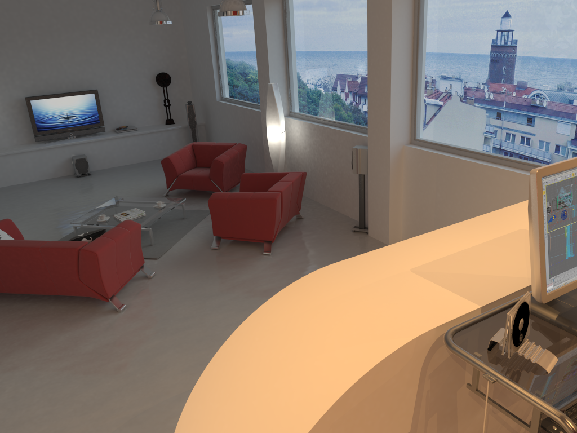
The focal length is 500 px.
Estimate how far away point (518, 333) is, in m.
1.183
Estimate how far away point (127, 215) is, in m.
6.710
